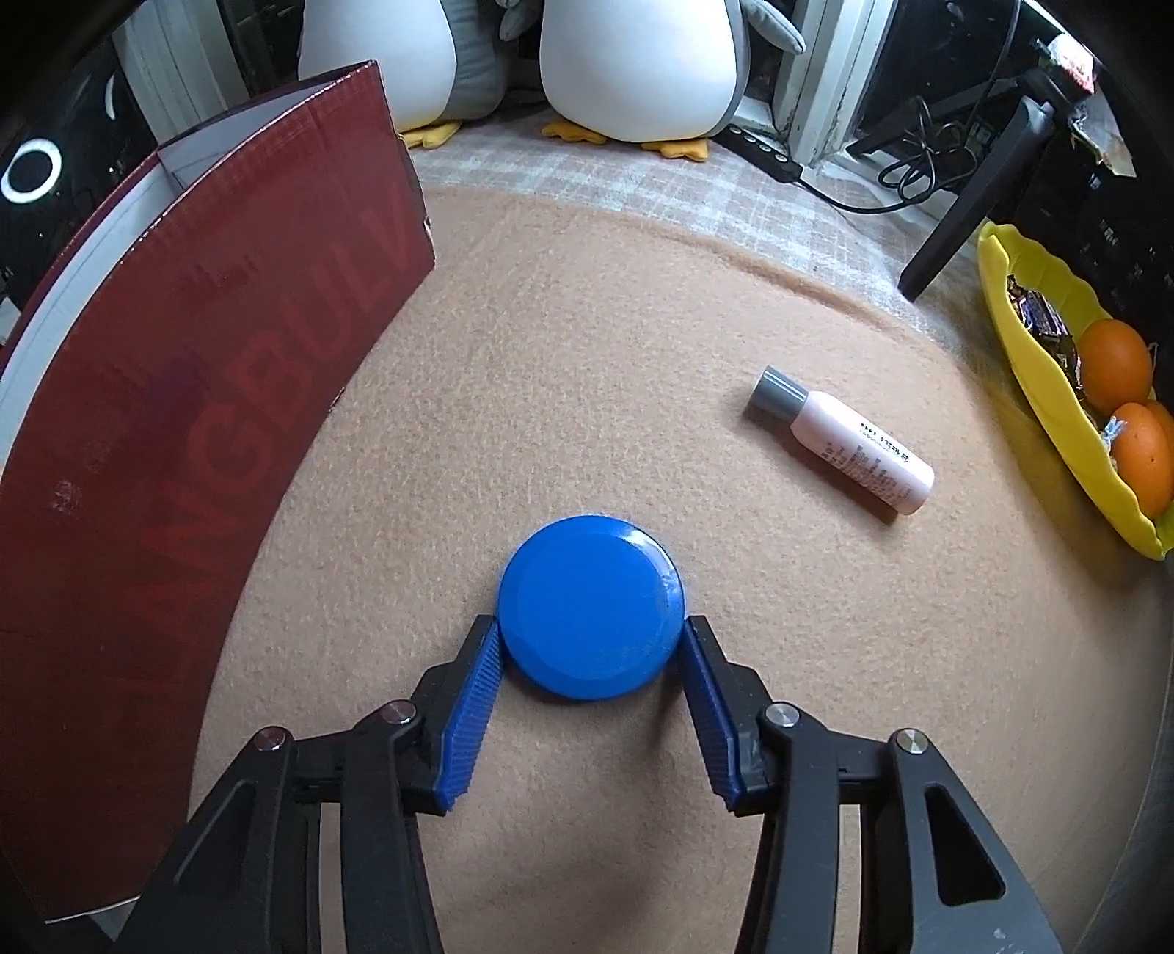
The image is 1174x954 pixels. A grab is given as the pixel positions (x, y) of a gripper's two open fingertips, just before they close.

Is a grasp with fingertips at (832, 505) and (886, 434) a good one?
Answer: Yes

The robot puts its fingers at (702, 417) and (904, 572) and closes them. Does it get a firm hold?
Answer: No

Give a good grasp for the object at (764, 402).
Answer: [[740, 371], [922, 519]]

